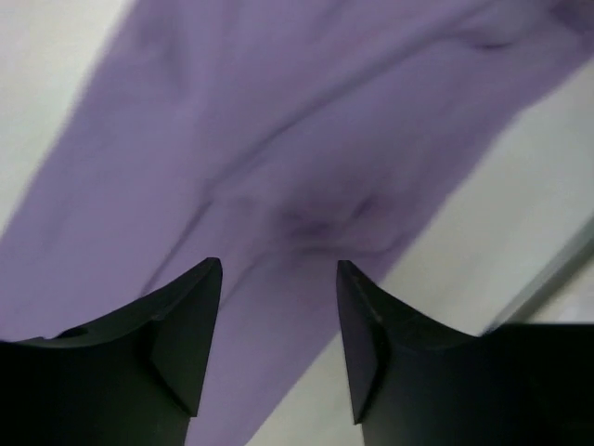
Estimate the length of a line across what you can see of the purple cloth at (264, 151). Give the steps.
Actual size ~ 22.8 cm
Edges: (123, 25), (391, 264)
Size in the image = sqrt((391 - 123)**2 + (264 - 25)**2) = 359 px
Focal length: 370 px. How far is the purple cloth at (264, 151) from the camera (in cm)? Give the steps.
Distance from the camera = focal length * actual size / size in the image = 370 * 22.8 / 359 = 23.5 cm
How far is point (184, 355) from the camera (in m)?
0.099
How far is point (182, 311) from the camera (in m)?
0.097
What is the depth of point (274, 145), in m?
0.232
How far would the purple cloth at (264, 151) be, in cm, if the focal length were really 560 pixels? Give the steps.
Distance from the camera = focal length * actual size / size in the image = 560 * 22.8 / 359 = 35.6 cm
